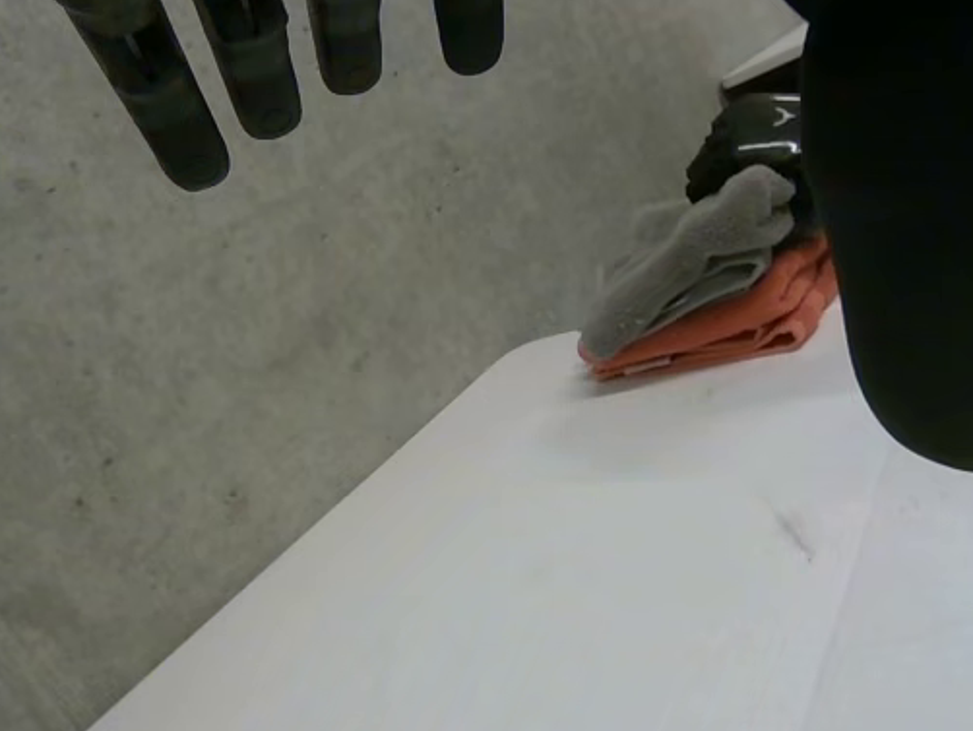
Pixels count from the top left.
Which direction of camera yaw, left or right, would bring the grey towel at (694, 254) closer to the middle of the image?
Right
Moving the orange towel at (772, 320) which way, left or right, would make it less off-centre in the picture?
Left
